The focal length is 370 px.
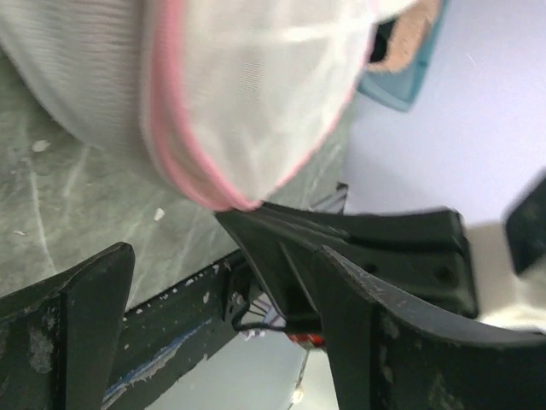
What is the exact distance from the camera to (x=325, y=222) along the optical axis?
198 millimetres

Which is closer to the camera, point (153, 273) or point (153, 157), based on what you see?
point (153, 157)

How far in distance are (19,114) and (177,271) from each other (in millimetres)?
184

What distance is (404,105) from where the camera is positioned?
496 millimetres

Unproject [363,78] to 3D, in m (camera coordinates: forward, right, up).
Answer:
(0.316, 0.075, 0.106)

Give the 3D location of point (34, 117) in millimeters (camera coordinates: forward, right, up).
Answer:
(168, -116, 43)

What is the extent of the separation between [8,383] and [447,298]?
168 mm

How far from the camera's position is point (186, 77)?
0.358 feet

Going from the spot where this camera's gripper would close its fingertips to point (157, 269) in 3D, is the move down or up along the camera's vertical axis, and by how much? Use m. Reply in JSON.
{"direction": "down", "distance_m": 0.033}

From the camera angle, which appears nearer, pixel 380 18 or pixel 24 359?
pixel 24 359

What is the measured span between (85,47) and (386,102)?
35.8 centimetres

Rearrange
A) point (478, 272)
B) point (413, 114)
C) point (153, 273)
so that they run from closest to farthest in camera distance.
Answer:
1. point (478, 272)
2. point (153, 273)
3. point (413, 114)

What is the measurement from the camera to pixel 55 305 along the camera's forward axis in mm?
81

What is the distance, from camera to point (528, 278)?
0.181 m

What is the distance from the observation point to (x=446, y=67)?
1.891 ft

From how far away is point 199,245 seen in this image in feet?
1.084

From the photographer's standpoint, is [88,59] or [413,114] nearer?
[88,59]

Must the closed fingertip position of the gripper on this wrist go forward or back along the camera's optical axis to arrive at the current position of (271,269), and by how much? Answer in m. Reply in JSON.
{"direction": "forward", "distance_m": 0.062}

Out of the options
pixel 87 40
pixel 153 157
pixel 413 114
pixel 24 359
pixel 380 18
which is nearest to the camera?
pixel 24 359

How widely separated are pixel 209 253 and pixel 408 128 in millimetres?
426

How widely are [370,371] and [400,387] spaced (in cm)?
1.6

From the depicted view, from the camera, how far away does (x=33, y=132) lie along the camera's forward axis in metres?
0.170

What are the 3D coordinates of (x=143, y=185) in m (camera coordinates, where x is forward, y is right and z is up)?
(0.246, -0.089, 0.013)

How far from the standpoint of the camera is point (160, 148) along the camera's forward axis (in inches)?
4.96

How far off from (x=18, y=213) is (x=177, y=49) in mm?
134

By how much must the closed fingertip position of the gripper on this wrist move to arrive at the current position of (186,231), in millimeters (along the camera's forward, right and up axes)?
(158, -53, -4)

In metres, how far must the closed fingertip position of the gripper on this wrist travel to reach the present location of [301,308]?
0.087
